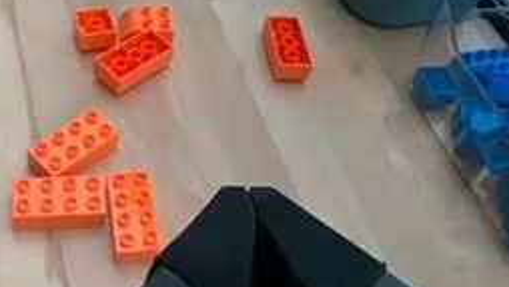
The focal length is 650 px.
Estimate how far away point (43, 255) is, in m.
0.45
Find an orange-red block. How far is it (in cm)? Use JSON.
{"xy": [283, 35], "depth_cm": 60.0}
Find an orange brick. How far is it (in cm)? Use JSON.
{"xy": [79, 143], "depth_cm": 49.1}
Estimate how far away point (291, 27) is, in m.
0.61
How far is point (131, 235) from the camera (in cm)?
44.6
